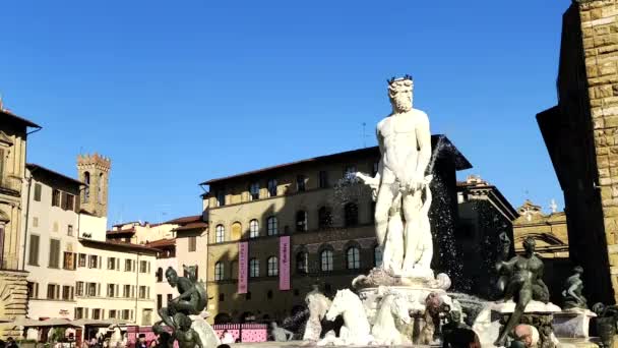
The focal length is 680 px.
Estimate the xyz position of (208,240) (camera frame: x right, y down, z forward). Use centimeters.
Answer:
(-950, 631, 6431)

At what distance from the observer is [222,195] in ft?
212

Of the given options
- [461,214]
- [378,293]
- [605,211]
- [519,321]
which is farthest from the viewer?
[461,214]

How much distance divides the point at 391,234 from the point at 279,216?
147 feet

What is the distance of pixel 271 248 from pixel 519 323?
163 feet

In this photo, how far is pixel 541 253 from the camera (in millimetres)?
58406

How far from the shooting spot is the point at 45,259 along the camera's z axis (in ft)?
177

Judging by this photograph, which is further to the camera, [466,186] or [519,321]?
[466,186]

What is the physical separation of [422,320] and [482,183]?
2248 inches

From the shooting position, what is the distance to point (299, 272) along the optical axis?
5656 centimetres

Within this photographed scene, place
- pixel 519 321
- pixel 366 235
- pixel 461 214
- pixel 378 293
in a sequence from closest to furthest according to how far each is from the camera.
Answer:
pixel 519 321 → pixel 378 293 → pixel 366 235 → pixel 461 214

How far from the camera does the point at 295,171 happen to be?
5922 centimetres

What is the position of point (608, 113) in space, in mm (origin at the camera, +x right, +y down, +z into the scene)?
(8146, -1646, 18453)

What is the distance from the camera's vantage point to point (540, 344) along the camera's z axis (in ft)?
30.8

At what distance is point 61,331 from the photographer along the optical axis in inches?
1841

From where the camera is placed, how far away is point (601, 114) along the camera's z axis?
730 inches

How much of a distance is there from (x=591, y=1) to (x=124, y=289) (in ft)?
184

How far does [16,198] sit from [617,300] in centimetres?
4326

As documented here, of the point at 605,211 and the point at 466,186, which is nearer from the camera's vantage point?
the point at 605,211

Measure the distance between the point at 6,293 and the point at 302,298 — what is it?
22.1m

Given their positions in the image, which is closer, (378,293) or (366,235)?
(378,293)

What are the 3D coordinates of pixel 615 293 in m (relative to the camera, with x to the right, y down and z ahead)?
(7.77, 3.03, 17.20)

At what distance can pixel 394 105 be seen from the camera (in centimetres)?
1541
